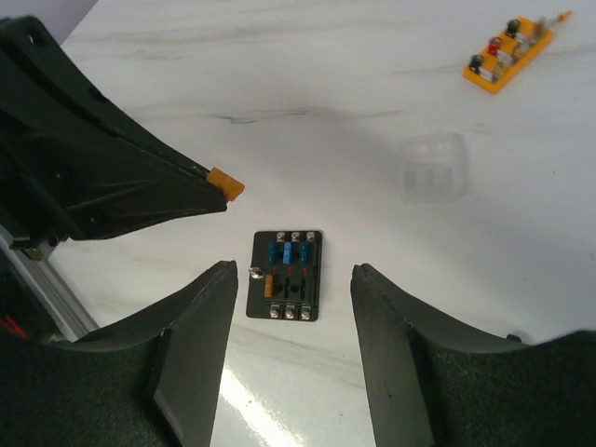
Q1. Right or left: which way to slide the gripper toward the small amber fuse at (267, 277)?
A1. Left, judging by the image.

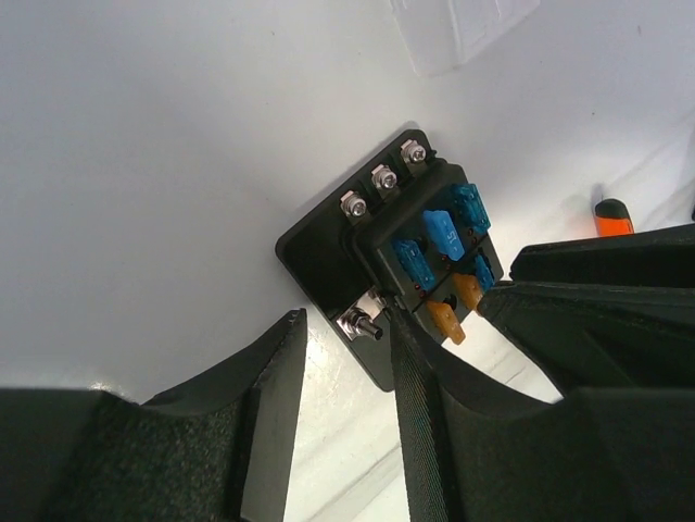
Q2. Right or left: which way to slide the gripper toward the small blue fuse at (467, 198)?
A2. Right, judging by the image.

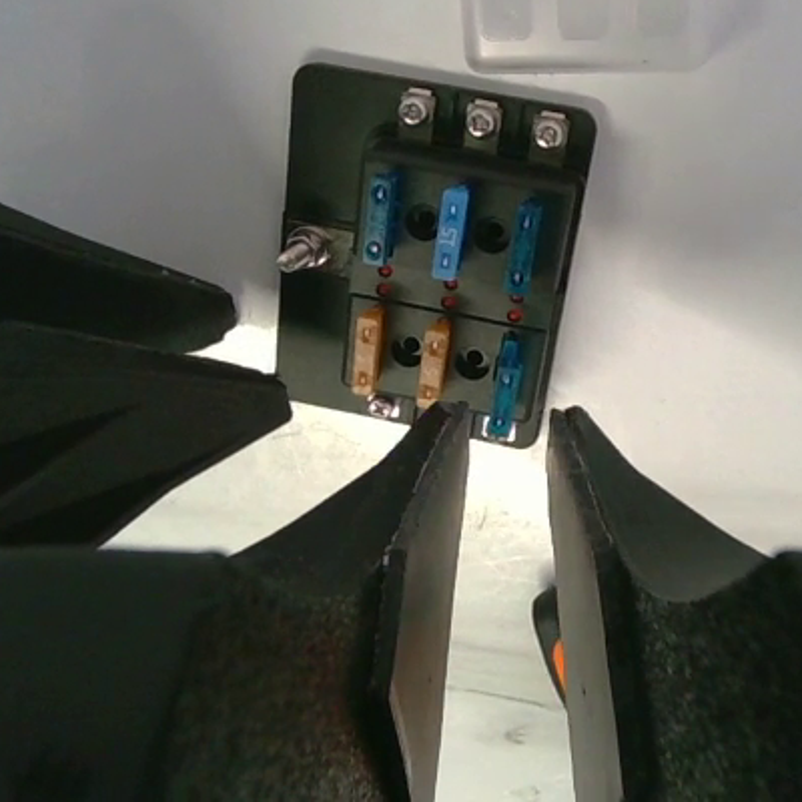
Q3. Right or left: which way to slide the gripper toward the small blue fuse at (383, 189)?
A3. Left, judging by the image.

